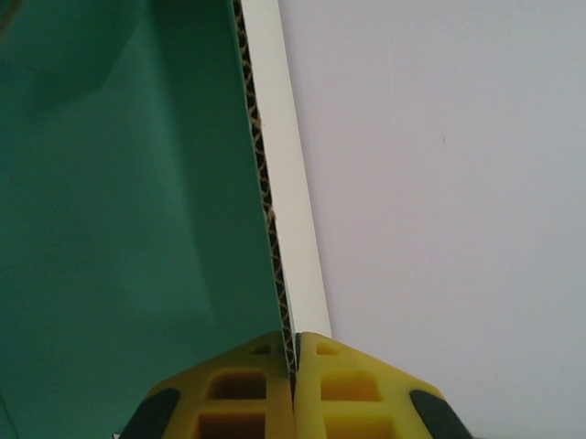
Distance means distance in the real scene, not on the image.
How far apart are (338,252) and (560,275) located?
11.03 inches

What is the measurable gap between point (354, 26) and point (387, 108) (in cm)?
9.9

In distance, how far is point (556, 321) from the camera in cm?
46.0

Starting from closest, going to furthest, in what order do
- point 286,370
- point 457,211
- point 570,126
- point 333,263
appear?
1. point 286,370
2. point 570,126
3. point 457,211
4. point 333,263

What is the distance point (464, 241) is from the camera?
456 millimetres

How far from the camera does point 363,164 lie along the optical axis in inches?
18.21

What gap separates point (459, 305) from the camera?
0.491 meters

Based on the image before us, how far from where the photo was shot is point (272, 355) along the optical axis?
0.079 metres

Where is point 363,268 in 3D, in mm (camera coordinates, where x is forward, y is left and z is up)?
(522, -100, -72)

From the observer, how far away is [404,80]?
1.339 ft

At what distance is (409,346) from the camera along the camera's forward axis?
0.545 metres

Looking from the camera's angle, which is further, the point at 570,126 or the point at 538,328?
the point at 538,328

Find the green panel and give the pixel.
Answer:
(120, 183)

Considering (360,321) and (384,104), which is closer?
(384,104)

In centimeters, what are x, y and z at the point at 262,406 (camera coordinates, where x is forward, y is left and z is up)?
(6.1, 0.6, -3.2)

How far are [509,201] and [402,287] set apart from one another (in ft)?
0.590

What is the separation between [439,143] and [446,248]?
139 mm

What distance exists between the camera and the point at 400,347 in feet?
1.811
